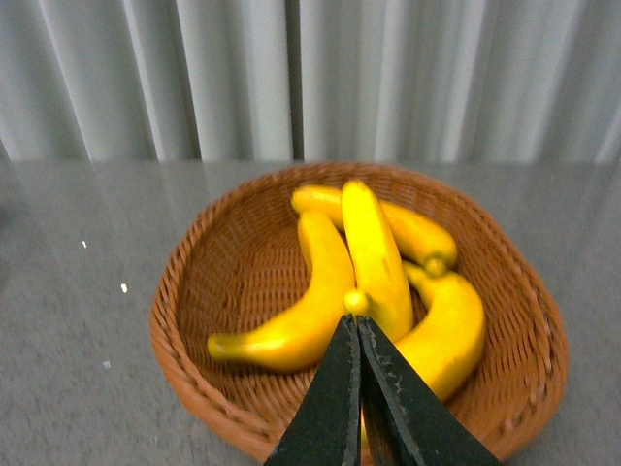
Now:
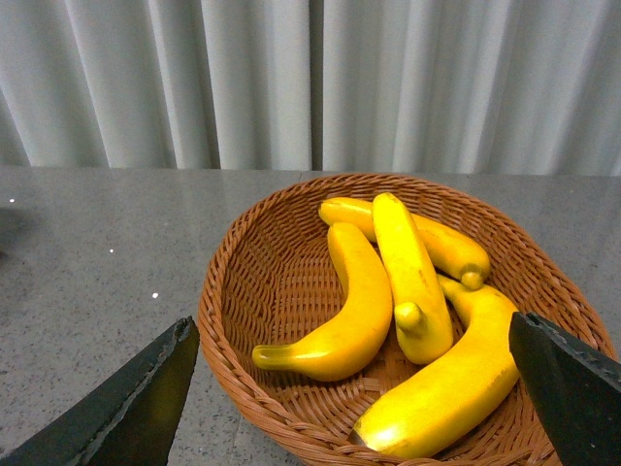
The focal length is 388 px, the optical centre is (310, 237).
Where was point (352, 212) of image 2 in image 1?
[323, 200]
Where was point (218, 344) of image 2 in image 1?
[168, 335]
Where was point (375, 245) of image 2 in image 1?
[343, 233]
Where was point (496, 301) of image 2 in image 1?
[457, 288]
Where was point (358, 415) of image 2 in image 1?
hidden
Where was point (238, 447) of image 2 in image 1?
[193, 435]
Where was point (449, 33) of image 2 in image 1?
[428, 19]
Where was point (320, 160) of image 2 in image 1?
[302, 149]
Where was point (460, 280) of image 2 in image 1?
[425, 267]
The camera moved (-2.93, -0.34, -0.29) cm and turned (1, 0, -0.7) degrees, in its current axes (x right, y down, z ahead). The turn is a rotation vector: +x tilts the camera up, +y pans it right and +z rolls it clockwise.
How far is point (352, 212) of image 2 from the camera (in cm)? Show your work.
Same point in image 1: (323, 200)
Lens distortion: small
Corrected for the turn = (323, 200) rotated by (-1, 0, 0.7) degrees = (323, 207)
Parallax in x = 323 - 352 = -29 px
Pixels from centre = 323 - 310 = 13 px
Depth = (focal length × move right - pixels from centre × move ahead) / parallax = (388 × (-2.93) - 13 × (-0.29)) / (-29) = (-1136.84 - (-3.77)) / (-29) = -1133.07 / (-29) = 39.1 cm
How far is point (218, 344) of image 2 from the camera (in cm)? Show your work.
Same point in image 1: (168, 335)
Lens distortion: small
Corrected for the turn = (168, 335) rotated by (-1, 0, 0.7) degrees = (166, 340)
Parallax in x = 166 - 218 = -52 px
Pixels from centre = 166 - 310 = -144 px
Depth = (focal length × move right - pixels from centre × move ahead) / parallax = (388 × (-2.93) - (-144) × (-0.29)) / (-52) = (-1136.84 - 41.76) / (-52) = -1178.6 / (-52) = 22.7 cm
